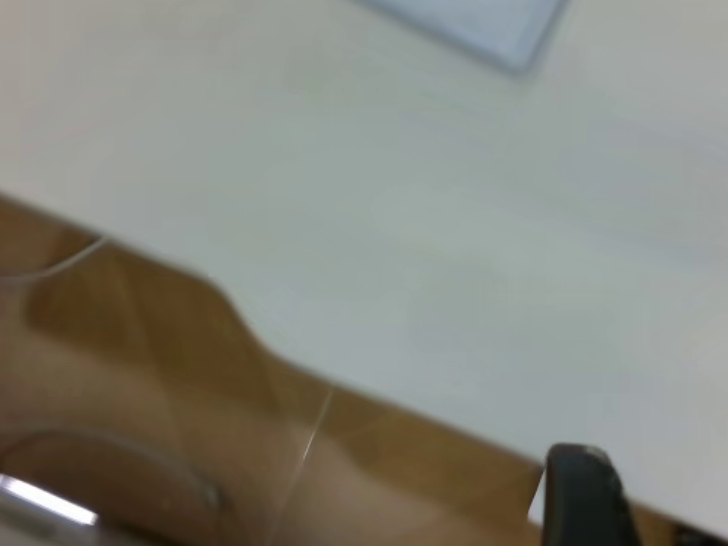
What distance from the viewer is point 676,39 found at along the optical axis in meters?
0.469

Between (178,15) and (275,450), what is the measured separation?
963mm

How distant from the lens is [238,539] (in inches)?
52.65

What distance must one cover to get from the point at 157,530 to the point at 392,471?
35.4cm

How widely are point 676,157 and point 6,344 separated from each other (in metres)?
1.182

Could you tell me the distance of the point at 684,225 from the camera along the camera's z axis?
449mm

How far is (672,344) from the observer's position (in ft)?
1.432

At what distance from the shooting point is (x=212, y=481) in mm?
1351

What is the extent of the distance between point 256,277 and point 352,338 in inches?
2.25

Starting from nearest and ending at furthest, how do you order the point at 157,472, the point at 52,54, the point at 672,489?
1. the point at 672,489
2. the point at 52,54
3. the point at 157,472

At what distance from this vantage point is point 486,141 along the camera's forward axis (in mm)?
462

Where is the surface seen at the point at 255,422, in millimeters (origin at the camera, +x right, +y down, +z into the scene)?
(-163, 225, 1364)

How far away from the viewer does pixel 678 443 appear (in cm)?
42.6

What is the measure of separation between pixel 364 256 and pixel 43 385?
1.062m

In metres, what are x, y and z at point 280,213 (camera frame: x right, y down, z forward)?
(-0.042, -0.030, 0.458)

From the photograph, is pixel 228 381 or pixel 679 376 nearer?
pixel 679 376

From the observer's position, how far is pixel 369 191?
459 millimetres

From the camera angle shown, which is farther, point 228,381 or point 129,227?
point 228,381

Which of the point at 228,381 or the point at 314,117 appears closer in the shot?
the point at 314,117

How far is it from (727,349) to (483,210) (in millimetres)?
136

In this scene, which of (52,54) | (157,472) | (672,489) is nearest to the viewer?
(672,489)

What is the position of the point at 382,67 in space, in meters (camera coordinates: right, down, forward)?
(0.010, -0.109, 0.473)

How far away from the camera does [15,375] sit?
1.385 m
